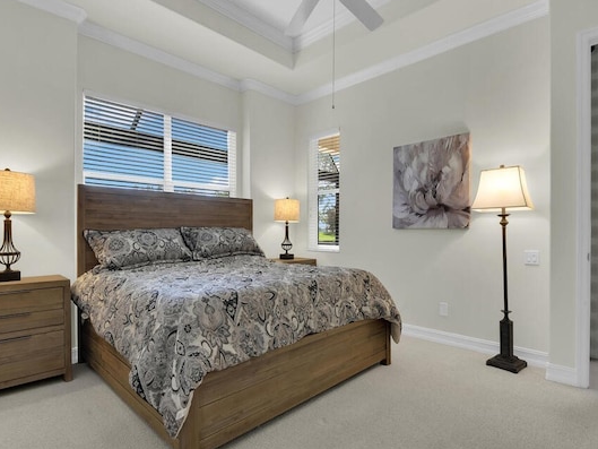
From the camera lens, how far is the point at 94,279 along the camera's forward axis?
8.85 feet

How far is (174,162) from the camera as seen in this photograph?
408cm

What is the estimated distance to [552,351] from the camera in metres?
2.54

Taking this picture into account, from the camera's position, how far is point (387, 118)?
392 centimetres

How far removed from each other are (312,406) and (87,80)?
3434mm

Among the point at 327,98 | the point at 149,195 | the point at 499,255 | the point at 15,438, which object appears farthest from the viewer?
the point at 327,98

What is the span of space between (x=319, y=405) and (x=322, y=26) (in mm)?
3513

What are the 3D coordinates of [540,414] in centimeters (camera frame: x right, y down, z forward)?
(145, 114, 205)

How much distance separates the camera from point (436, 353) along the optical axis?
3135 millimetres

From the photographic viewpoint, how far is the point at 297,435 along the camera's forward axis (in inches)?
74.2

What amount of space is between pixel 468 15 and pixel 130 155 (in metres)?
3.43

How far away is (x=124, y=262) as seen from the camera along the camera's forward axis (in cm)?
291

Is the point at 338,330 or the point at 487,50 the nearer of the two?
the point at 338,330

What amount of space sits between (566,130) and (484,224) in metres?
0.98

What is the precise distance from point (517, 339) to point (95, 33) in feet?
15.3

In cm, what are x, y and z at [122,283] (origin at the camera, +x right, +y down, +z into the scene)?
(-117, 39, 239)

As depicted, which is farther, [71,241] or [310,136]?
[310,136]

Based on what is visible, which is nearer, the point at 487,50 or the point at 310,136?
the point at 487,50

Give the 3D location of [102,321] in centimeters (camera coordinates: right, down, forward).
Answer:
(-126, 62, 230)

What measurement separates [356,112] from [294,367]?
312 centimetres

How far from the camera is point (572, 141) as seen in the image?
96.7 inches

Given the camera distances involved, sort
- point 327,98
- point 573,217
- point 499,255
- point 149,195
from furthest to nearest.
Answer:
point 327,98 → point 149,195 → point 499,255 → point 573,217

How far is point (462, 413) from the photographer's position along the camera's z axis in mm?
2082
